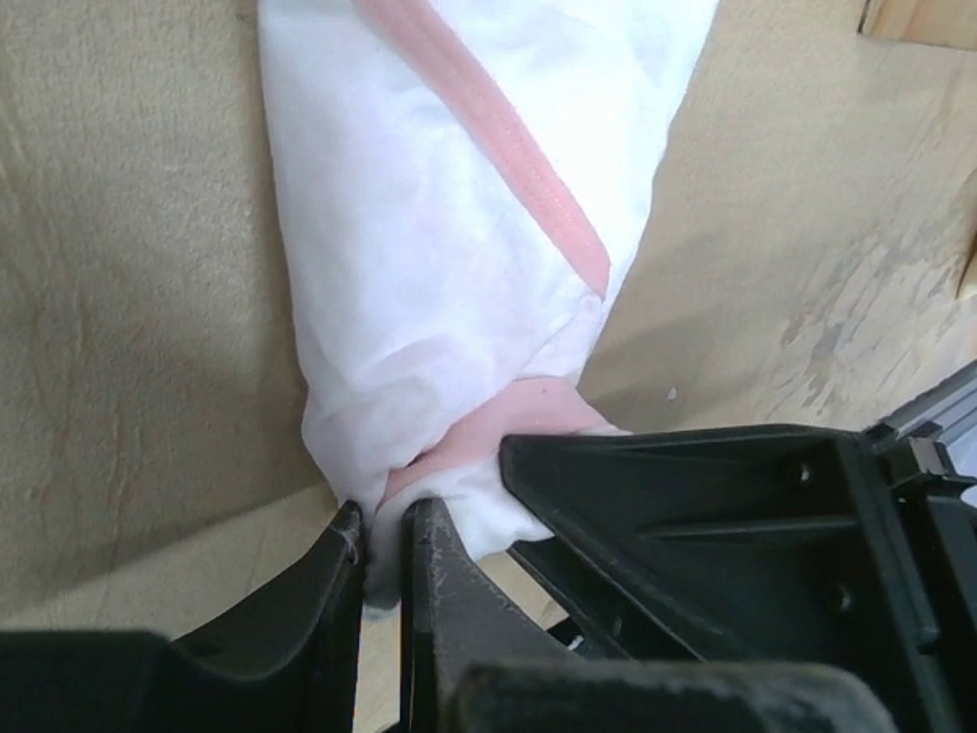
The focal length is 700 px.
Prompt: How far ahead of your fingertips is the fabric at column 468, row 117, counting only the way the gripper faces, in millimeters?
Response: 45 mm

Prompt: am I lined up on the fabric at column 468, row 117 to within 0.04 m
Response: no

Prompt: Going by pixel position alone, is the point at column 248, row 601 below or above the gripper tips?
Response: below

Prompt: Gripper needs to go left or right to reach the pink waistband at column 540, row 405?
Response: right

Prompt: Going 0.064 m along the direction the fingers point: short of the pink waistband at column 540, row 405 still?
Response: no

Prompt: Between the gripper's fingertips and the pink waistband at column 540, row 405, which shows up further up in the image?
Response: the pink waistband at column 540, row 405

